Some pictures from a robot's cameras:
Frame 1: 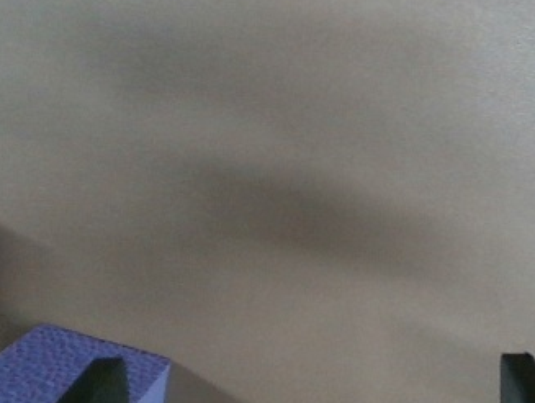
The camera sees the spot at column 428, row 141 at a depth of 23.7 centimeters.
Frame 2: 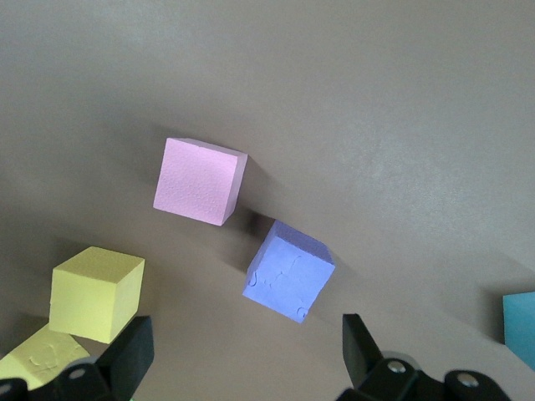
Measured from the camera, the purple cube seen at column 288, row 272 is 27.6 centimeters away.
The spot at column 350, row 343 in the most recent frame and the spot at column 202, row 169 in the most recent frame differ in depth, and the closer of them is the spot at column 350, row 343 in the most recent frame.
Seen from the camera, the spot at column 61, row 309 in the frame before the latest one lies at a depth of 28.8 centimeters.
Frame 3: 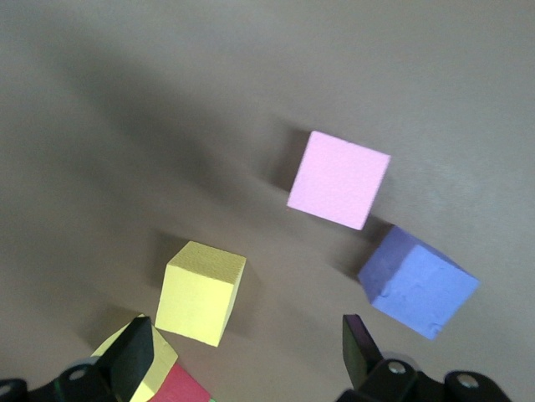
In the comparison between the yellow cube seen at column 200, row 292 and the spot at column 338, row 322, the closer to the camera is the yellow cube seen at column 200, row 292.
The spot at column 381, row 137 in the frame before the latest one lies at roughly 30.8 centimeters from the camera.
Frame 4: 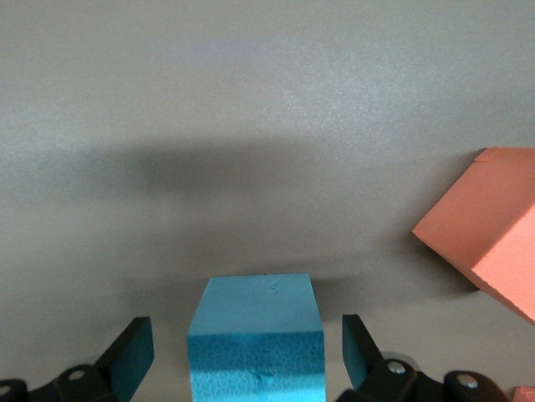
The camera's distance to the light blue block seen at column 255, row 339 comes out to 13.1 centimeters.
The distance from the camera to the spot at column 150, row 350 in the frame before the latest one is 14.7 centimeters.
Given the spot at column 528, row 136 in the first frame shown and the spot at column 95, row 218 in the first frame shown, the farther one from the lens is the spot at column 95, row 218 in the first frame shown.
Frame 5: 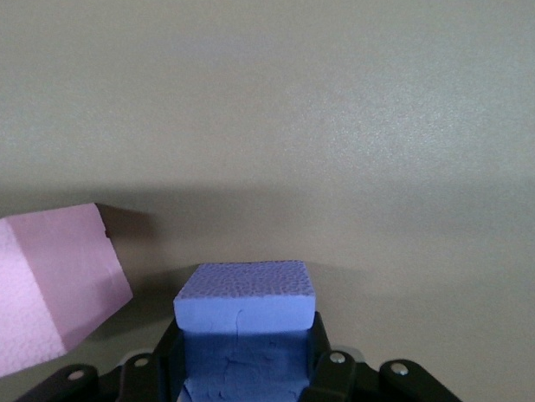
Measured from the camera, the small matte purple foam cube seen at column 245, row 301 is 13.4 centimeters away.
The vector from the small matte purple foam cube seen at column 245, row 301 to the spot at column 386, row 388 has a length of 5.8 centimeters.
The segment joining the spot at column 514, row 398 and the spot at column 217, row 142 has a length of 23.5 centimeters.
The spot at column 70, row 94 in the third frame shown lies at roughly 31.3 centimeters from the camera.
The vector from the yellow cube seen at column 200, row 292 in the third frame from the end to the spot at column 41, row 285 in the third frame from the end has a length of 21.7 centimeters.
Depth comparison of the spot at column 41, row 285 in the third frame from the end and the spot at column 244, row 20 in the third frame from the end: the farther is the spot at column 41, row 285 in the third frame from the end.
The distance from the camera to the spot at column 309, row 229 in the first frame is 25.6 centimeters.
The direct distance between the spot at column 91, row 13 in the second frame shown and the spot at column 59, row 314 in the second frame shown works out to 28.2 centimeters.
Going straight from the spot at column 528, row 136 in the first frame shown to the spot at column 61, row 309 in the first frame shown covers 20.5 centimeters.
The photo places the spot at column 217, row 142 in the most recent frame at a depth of 18.9 centimeters.
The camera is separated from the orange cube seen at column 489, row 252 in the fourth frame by 12.7 centimeters.
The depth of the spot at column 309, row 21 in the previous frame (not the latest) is 16.5 centimeters.
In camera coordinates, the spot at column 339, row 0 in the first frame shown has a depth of 23.2 centimeters.
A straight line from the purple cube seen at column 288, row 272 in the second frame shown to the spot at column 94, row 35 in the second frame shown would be 28.6 centimeters long.
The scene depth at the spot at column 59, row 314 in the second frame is 29.5 centimeters.
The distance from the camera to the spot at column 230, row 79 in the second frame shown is 30.5 centimeters.
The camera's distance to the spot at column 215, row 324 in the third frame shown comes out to 27.7 centimeters.
